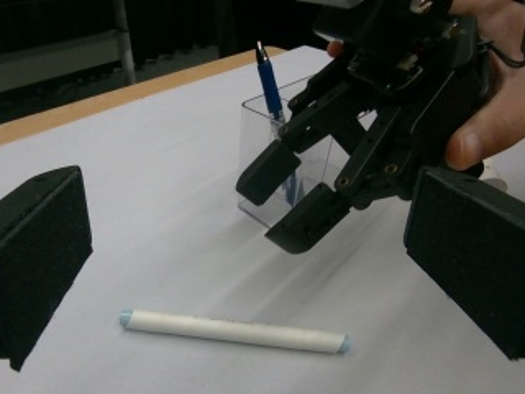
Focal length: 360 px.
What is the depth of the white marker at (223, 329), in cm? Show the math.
Real size: about 14.9 cm
Endpoints: (120, 318), (349, 344)
Apparent size = sqrt((349 - 120)^2 + (344 - 318)^2) = 230 px
Depth = focal length * real size / apparent size = 360 * 14.9 / 230 = 23.3 cm
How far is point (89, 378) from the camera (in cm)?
21.3
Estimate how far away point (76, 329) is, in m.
0.237
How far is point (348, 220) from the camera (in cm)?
32.4
